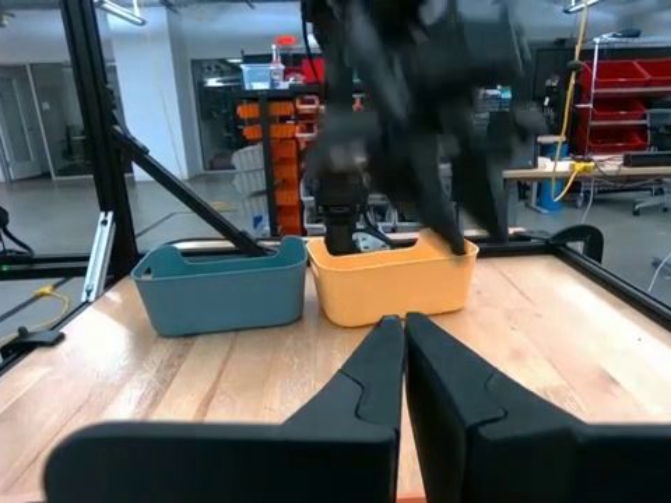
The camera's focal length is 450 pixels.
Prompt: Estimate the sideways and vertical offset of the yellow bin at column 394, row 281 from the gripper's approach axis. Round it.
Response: right: 1 inch; down: 7 inches

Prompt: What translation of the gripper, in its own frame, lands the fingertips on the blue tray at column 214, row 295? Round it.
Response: left: 7 inches, down: 7 inches and forward: 15 inches

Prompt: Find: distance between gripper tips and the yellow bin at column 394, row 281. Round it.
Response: 17 inches

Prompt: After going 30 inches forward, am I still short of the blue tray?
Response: no

